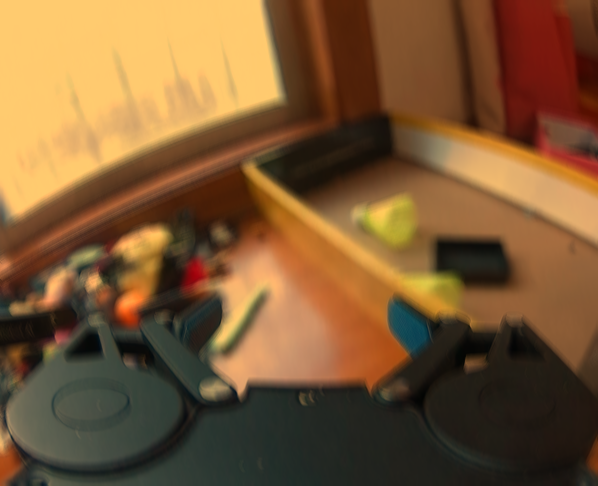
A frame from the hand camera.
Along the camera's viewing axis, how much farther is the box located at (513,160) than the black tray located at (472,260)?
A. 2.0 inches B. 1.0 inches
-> A.
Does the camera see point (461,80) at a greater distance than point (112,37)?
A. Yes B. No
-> A.
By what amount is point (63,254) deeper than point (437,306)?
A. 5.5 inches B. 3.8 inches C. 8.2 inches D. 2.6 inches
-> C.
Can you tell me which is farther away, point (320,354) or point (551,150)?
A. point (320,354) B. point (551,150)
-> B.
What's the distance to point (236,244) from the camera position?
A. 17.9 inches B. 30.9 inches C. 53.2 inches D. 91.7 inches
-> A.
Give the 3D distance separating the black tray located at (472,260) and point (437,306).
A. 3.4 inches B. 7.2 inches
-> B.
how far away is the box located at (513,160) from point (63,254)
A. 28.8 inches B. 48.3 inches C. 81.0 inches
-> A.
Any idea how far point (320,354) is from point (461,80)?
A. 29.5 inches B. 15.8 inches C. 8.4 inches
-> A.
